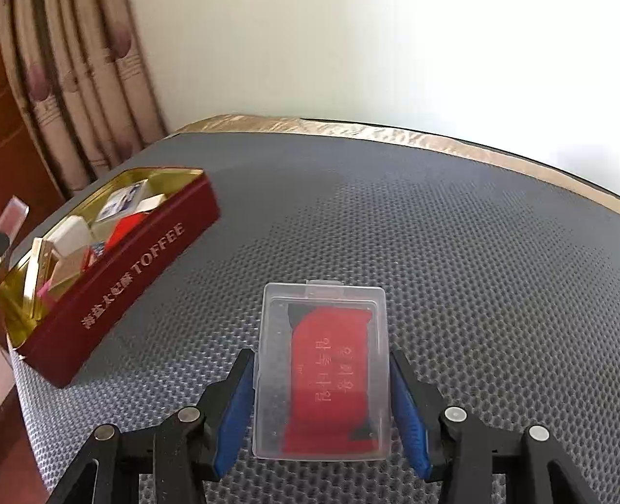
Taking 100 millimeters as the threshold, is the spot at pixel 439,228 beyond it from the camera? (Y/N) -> Y
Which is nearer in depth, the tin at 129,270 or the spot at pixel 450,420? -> I'd say the spot at pixel 450,420.
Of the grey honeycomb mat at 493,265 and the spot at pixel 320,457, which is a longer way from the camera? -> Farther: the grey honeycomb mat at 493,265
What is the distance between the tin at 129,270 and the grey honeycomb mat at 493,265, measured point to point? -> Roughly 273 millimeters in a straight line.
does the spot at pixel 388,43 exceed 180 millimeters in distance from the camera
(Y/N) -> Y
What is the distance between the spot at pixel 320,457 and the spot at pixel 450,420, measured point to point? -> ~46 millimeters
